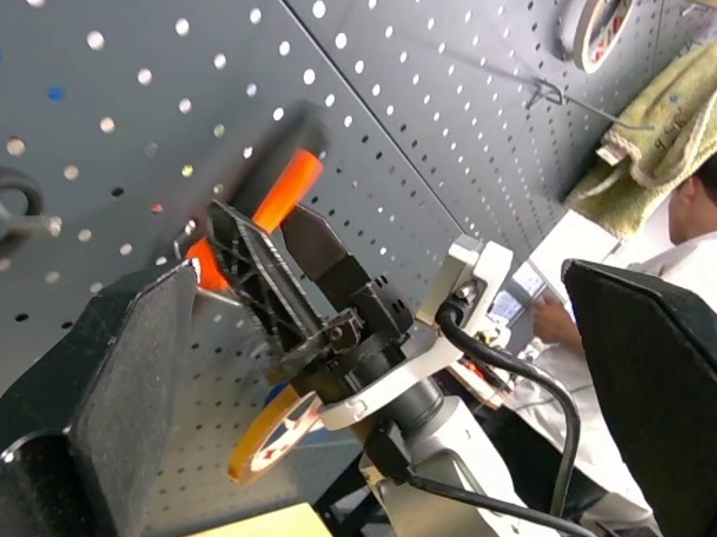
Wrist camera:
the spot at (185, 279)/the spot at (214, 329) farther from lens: spot at (214, 329)
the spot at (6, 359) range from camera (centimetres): 25.8
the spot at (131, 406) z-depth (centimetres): 7.5
